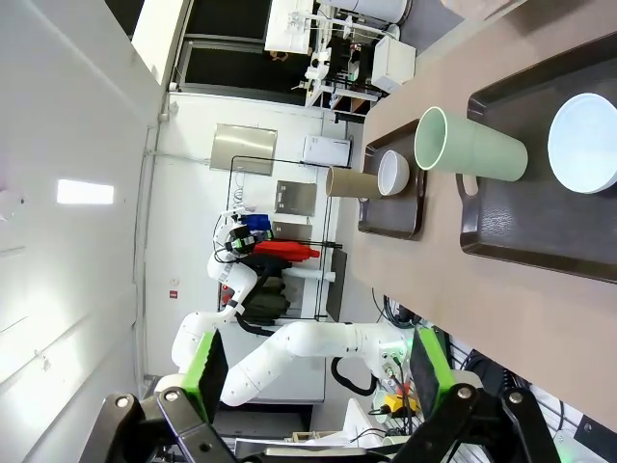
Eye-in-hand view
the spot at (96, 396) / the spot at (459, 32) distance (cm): 452
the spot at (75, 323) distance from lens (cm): 242
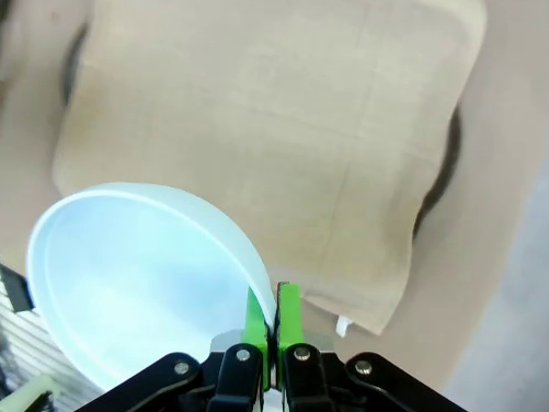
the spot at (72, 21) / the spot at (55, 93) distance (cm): 9
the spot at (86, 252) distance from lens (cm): 16
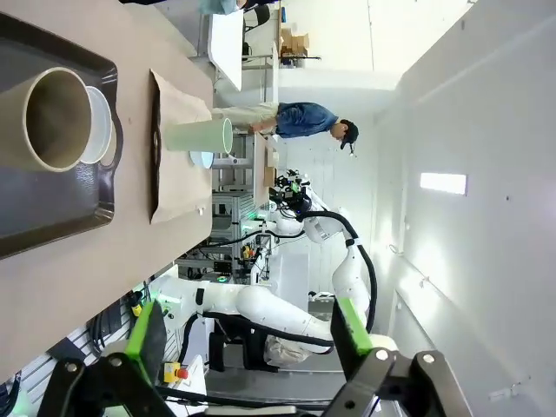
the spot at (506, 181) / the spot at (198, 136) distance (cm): 197
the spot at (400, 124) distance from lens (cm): 370
